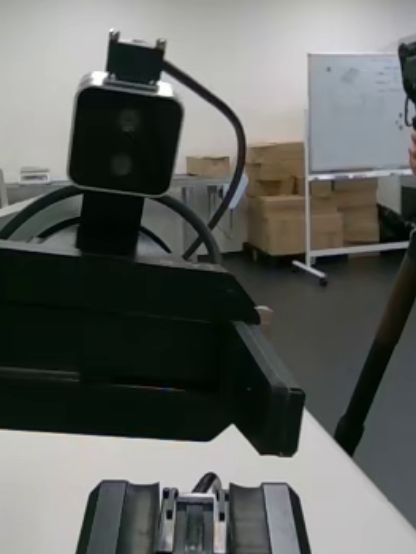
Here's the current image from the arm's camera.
Point (x=404, y=206) and point (x=78, y=174): which one is nearer to the camera?
point (x=78, y=174)
Give me the range from the camera to point (x=355, y=266). I need it in meters.
about 5.32 m
Point (x=11, y=8) vs point (x=32, y=249): is the first one farther from the camera? (yes/no)
yes
I'd like to know the distance between point (x=78, y=174) and point (x=364, y=455). I need it in meters.
about 2.37 m
Which lies at a shorter distance from the camera: point (x=54, y=45) or point (x=364, y=455)?
point (x=364, y=455)
How far is it from point (x=54, y=45) over to point (x=32, y=249), in meters?
about 5.34 m
